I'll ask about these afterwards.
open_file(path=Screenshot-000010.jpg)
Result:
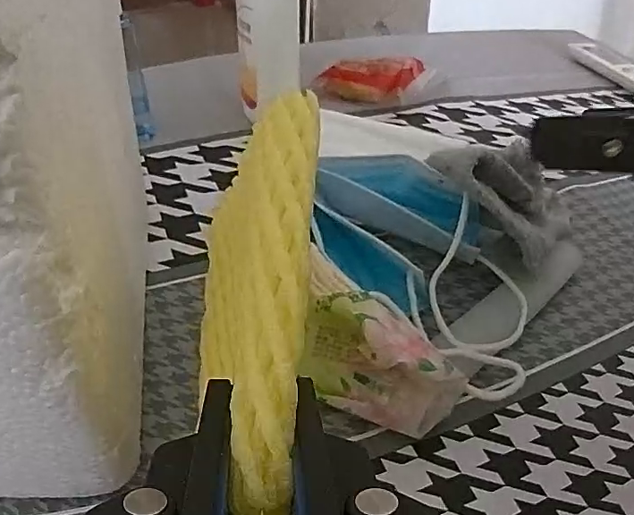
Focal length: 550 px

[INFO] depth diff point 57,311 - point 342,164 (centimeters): -15
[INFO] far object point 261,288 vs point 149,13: point 149,13
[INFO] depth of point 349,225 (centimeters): 23
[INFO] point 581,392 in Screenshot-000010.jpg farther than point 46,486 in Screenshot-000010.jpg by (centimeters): 5
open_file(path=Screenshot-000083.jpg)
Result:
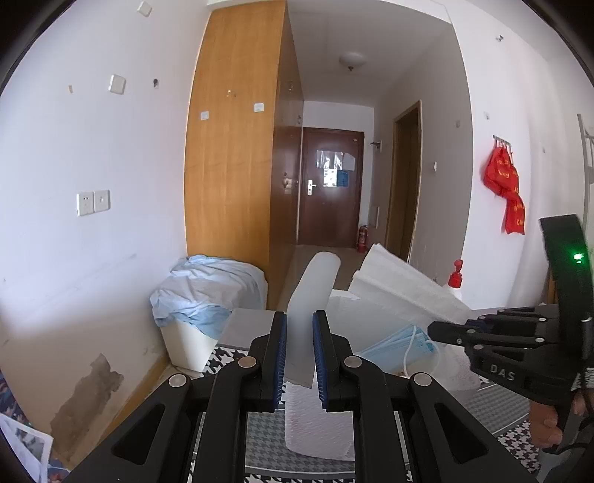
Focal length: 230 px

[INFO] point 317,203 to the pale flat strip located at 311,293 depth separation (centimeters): 359
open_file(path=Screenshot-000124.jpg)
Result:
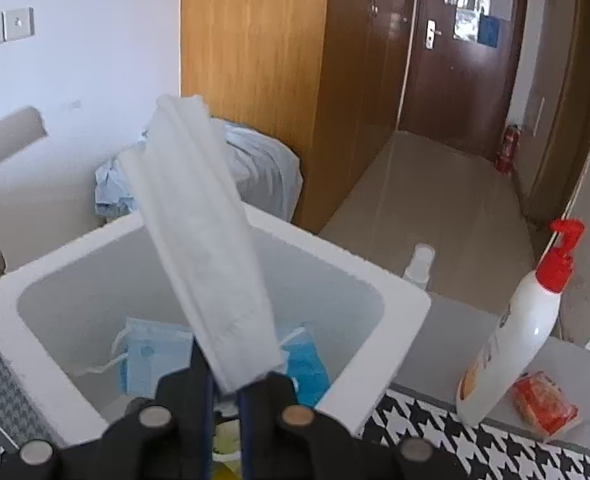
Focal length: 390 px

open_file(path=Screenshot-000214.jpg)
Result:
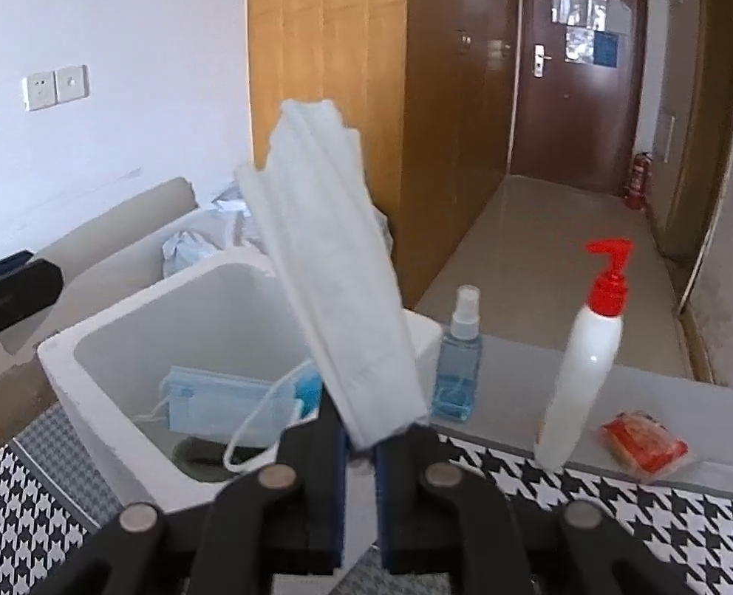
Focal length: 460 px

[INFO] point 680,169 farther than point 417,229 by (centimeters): 46
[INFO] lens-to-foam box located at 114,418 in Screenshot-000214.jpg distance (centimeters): 18
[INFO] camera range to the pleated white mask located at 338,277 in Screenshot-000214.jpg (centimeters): 11
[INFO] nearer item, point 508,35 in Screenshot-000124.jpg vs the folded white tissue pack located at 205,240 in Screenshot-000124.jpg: folded white tissue pack located at 205,240 in Screenshot-000124.jpg
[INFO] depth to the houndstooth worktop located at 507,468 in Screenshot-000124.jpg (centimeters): 27
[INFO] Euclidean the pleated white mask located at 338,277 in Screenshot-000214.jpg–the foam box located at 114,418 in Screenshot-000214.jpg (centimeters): 15
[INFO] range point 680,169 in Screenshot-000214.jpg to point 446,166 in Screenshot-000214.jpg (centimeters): 155
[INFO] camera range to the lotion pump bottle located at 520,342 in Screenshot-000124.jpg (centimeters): 26
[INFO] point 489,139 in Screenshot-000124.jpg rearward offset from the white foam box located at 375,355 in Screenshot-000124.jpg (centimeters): 310
